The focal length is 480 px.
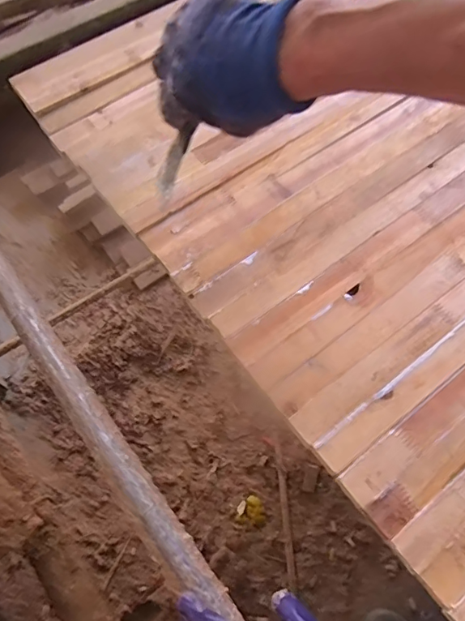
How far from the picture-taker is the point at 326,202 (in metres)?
0.561

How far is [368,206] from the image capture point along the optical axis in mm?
557

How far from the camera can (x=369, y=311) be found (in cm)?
49.8

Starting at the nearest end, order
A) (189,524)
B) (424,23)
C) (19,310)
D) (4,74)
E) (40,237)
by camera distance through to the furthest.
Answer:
(424,23) < (19,310) < (4,74) < (189,524) < (40,237)

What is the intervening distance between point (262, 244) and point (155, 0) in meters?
0.464

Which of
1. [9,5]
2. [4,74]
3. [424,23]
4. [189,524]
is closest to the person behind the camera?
[424,23]

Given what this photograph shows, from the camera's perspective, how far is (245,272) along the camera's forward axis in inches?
20.31

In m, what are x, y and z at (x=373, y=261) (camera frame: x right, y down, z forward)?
(0.155, -0.054, 0.525)

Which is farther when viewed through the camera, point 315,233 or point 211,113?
point 315,233

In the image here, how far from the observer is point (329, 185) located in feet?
1.874

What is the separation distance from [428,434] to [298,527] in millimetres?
829

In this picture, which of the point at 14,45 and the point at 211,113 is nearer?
the point at 211,113

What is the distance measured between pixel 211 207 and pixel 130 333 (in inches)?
34.49

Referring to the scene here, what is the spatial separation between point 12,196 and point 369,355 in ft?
4.803

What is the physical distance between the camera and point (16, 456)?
1039 mm

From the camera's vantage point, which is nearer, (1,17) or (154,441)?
(154,441)

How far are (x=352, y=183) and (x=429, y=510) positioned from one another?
0.363 metres

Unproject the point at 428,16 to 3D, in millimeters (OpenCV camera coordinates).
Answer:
(107, -160, 258)

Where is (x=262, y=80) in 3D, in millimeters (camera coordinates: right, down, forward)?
(20, -148, 306)

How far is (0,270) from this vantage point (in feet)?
1.761

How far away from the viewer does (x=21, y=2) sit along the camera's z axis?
1726 mm

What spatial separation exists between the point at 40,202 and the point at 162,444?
899 mm

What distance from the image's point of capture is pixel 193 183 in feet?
1.867
